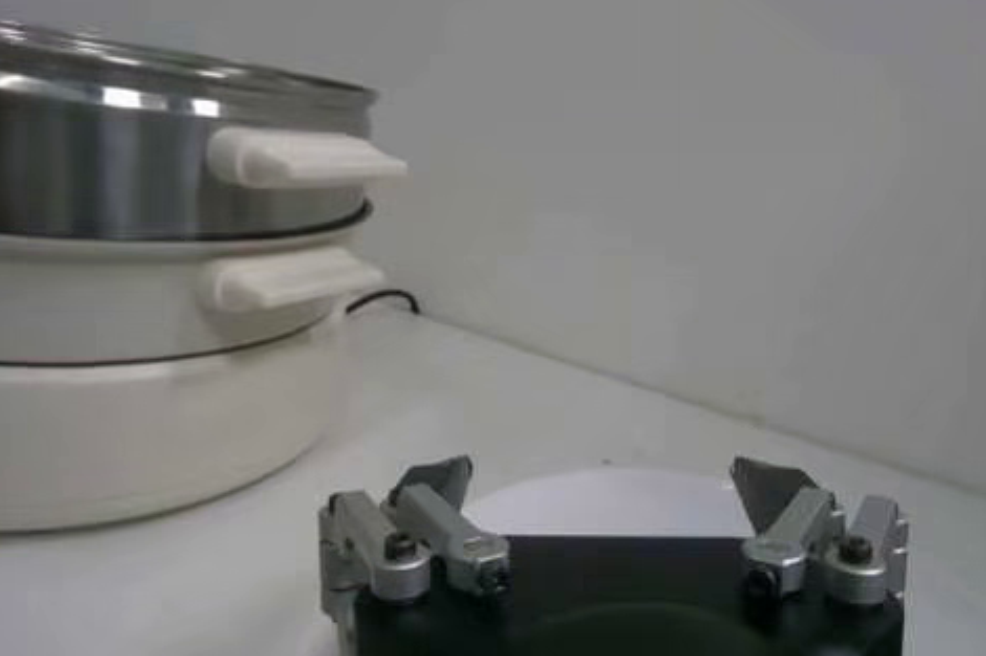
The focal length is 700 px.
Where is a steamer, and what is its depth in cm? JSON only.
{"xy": [84, 141], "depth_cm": 27.2}
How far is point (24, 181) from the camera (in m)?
0.27
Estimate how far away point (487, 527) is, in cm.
35.1
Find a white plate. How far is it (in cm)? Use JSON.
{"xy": [586, 497], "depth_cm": 39.5}
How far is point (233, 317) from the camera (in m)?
0.34
